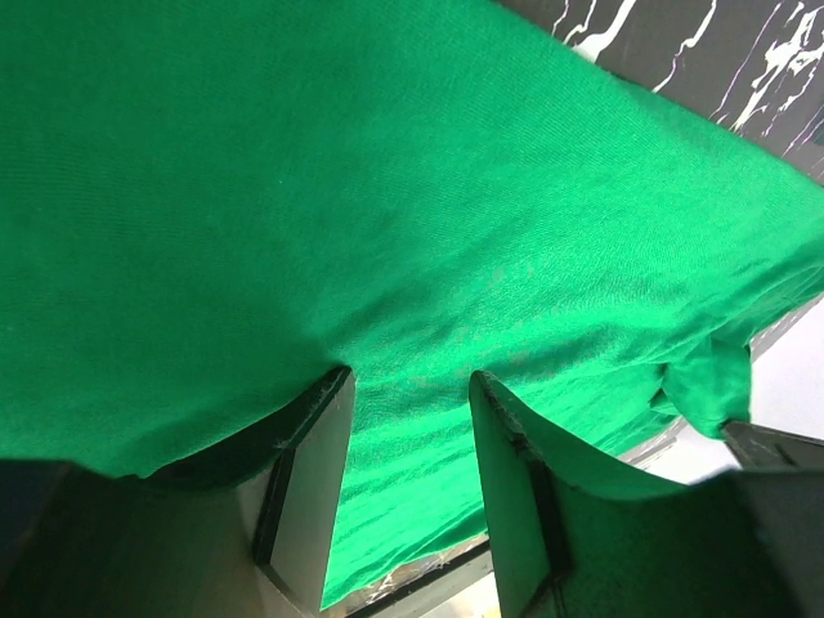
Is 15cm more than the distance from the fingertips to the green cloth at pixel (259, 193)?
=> Yep
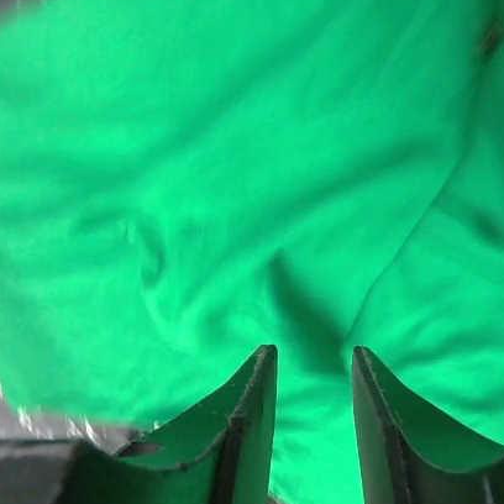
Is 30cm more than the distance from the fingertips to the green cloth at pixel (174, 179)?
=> Yep
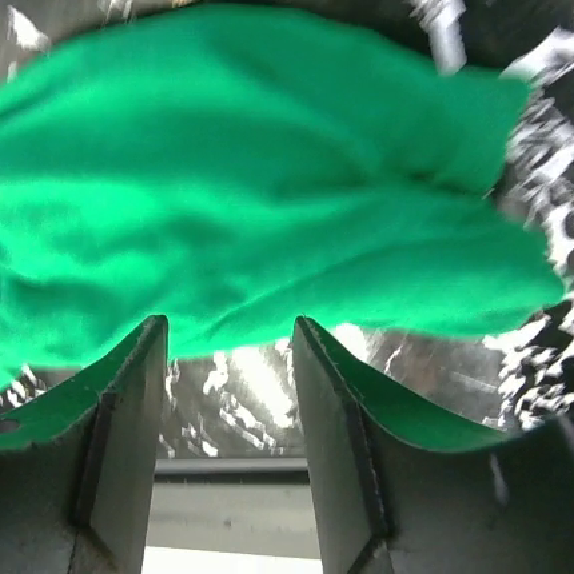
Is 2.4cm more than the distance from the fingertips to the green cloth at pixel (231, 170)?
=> Nope
